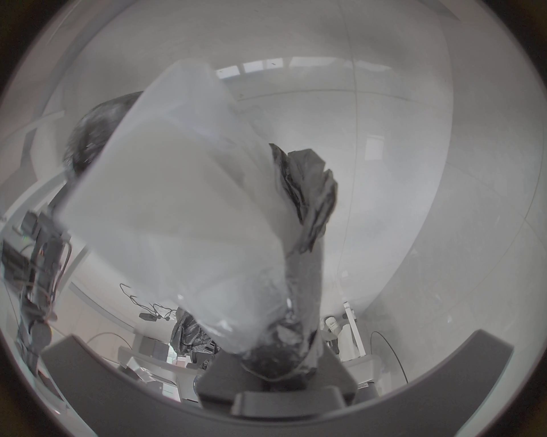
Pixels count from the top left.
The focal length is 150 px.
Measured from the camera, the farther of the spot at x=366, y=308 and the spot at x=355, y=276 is the spot at x=366, y=308.
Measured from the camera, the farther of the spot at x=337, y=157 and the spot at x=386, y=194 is the spot at x=386, y=194.
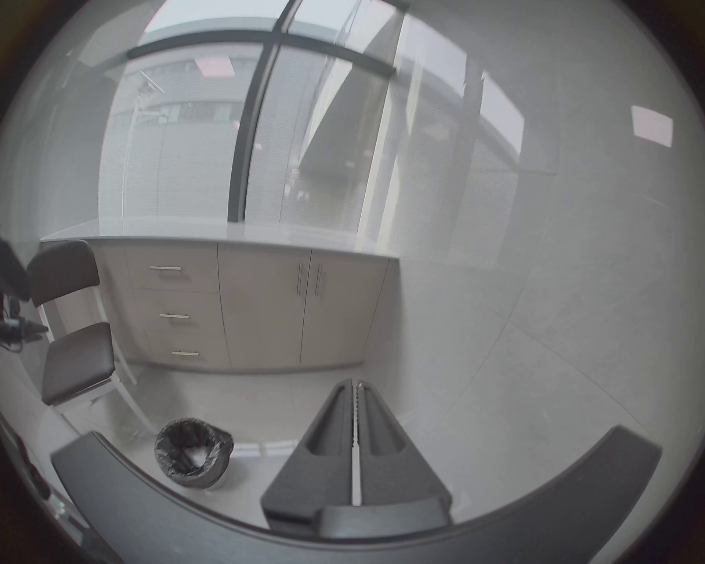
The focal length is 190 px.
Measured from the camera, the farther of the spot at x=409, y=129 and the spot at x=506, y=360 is the spot at x=409, y=129.
